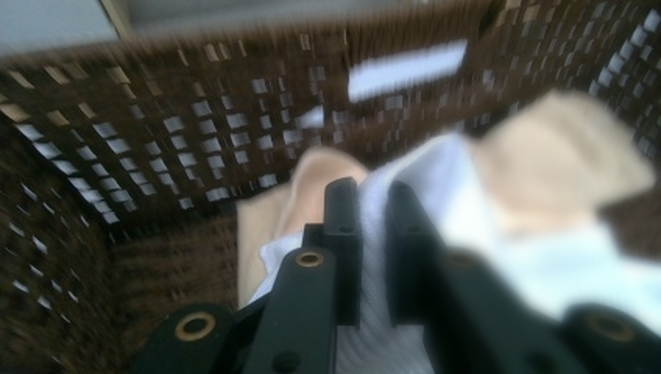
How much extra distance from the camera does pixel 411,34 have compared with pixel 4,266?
approximately 5.8 centimetres
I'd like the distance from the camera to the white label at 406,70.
approximately 18.3 centimetres
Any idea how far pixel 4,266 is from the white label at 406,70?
approximately 18.5 centimetres
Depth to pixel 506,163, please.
approximately 21.5 centimetres
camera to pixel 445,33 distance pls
approximately 17.3 centimetres
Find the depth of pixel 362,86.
approximately 18.0 centimetres
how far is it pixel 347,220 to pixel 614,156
approximately 23.1 centimetres
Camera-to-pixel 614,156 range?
approximately 22.1 centimetres
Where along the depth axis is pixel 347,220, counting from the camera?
approximately 8.4 centimetres
